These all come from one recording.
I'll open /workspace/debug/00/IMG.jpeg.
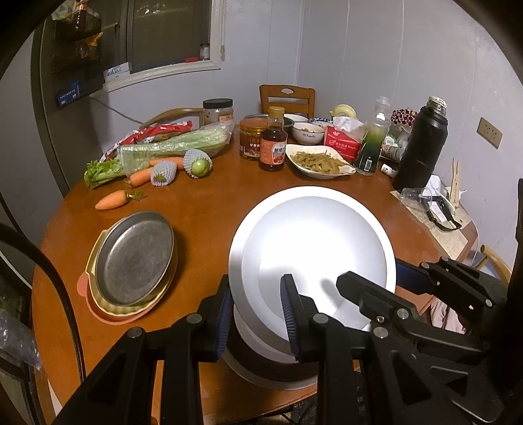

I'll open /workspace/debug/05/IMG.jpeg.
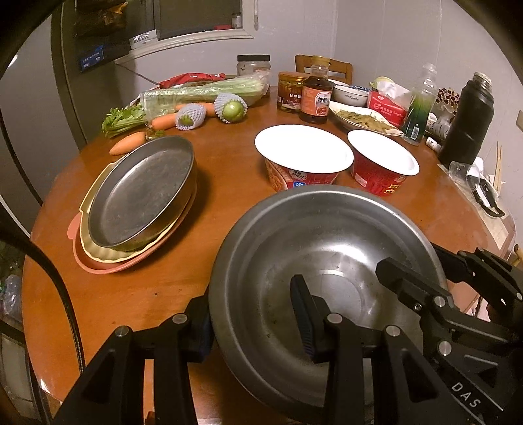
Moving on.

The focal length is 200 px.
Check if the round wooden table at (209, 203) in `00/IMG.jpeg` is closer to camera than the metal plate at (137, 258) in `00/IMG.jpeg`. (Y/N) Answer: N.
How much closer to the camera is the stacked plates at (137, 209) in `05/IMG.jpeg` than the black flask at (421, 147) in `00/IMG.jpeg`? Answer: 0.167 m.
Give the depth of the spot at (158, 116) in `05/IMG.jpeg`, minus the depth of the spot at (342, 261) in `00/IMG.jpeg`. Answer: 0.206 m.
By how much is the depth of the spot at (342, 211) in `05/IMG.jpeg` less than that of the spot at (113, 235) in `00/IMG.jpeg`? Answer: 0.105 m.
